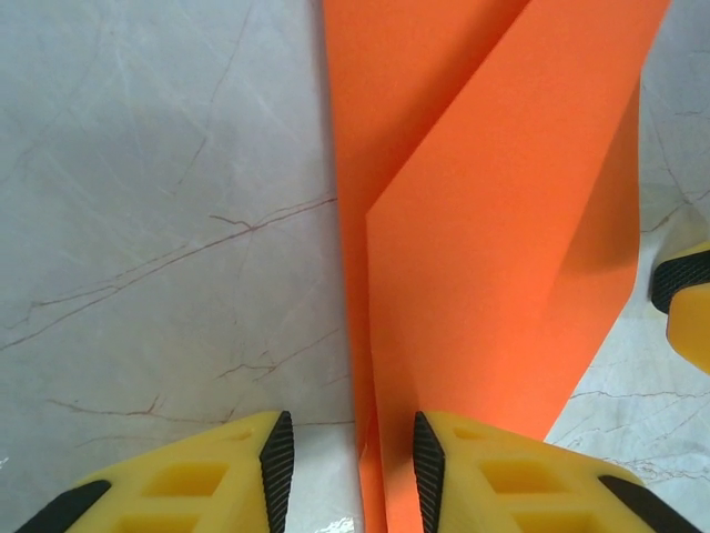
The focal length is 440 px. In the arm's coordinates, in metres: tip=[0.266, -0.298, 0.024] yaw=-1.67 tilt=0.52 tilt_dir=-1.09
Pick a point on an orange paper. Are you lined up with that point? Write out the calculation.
Orange paper: pixel (486, 113)
Spot straight below the gripper: (339, 418)
Error right in the picture: about 0.035 m
Error up in the picture: about 0.068 m
Picture right, in the arm's axes = (cos(yaw), sin(yaw)) = (cos(-1.67), sin(-1.67)) = (-0.099, -0.995)
Picture up, in the arm's axes = (-sin(yaw), cos(yaw)) = (0.995, -0.099)
Move = error right * picture right + error up * picture up = 0.035 * (-0.099, -0.995) + 0.068 * (0.995, -0.099) = (0.064, -0.042) m
Goal = tip + move = (0.266, -0.298) + (0.064, -0.042) = (0.330, -0.340) m
Distance to move = sqrt(0.064^2 + (-0.042)^2) = 0.077 m
Lined up (within 0.02 m)? 0.077 >= 0.02, so no
